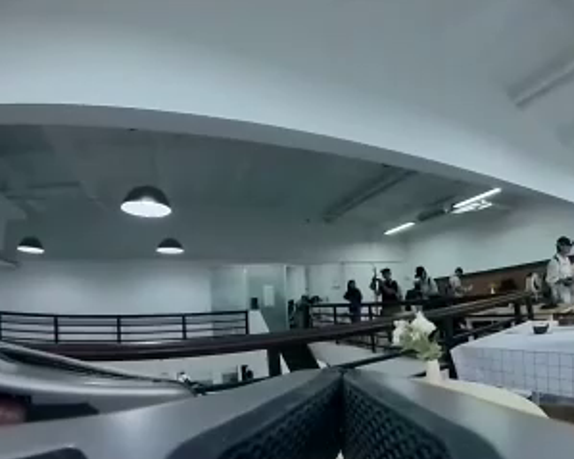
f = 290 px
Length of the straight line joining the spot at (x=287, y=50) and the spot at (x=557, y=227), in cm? Approximately 537.0cm
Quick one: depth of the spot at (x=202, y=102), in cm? Approximately 148.4cm
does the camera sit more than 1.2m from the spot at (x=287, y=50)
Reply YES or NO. YES
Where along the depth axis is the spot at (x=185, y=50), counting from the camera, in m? Approximately 1.526m
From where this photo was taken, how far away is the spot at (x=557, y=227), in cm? Approximately 380.9cm
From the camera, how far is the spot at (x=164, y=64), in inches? Approximately 57.8in
